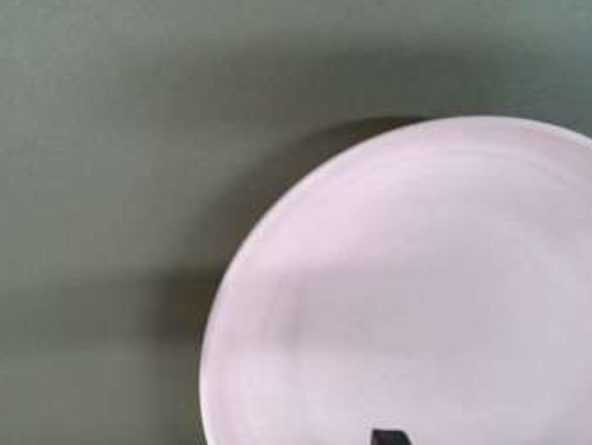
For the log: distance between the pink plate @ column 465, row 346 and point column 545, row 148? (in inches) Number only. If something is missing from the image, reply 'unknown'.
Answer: 3.4
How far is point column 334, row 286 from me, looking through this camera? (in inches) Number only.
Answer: 10.9
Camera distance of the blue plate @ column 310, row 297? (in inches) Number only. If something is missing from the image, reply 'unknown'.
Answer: unknown
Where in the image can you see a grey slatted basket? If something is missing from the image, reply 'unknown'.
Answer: unknown
